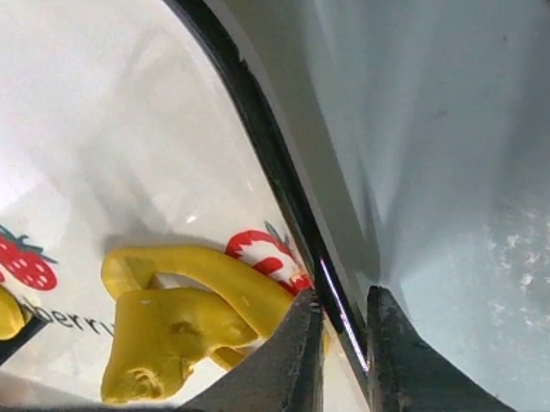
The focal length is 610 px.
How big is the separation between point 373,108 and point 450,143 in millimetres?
16

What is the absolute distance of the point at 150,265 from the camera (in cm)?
18.4

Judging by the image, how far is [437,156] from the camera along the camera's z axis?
113mm

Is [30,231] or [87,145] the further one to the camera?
[30,231]

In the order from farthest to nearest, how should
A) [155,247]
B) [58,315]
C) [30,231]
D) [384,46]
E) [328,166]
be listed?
[58,315], [30,231], [155,247], [328,166], [384,46]

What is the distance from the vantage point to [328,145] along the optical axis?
0.125 meters

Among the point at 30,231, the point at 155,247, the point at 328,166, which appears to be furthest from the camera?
the point at 30,231

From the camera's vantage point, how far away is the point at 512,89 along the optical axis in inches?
3.77

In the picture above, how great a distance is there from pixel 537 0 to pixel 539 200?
39mm

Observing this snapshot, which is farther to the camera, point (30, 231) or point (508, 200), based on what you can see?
point (30, 231)

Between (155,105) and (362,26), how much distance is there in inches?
2.19

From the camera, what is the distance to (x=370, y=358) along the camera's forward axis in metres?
0.126

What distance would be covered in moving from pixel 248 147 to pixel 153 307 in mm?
75

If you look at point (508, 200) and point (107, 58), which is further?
point (107, 58)

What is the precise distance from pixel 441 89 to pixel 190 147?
6.3 cm

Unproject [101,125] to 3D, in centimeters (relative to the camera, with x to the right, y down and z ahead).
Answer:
(-4.1, -1.9, 15.4)

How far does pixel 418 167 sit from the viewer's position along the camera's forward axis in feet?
0.384

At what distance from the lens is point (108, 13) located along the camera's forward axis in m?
0.125

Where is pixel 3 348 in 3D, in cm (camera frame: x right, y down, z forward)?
(-12.9, 6.9, 30.6)

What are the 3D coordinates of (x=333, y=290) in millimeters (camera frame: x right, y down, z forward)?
(14, 20, 144)

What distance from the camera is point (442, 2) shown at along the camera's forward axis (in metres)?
0.092

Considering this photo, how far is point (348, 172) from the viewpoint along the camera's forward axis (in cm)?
12.7

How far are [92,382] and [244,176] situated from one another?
0.214m
